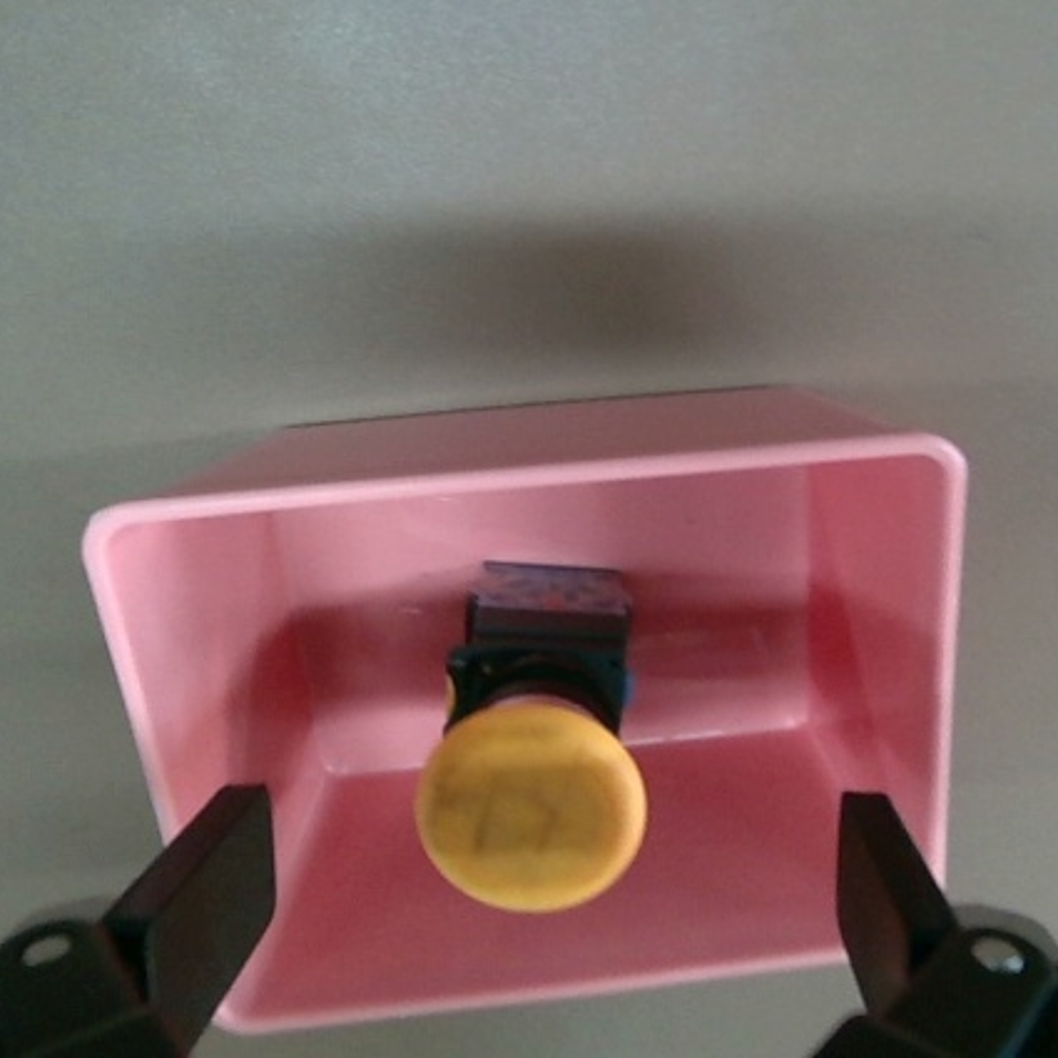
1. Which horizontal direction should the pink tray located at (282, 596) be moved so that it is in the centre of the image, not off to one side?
right
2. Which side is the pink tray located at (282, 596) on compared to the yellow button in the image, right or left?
left
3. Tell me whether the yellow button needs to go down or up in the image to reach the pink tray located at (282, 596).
up
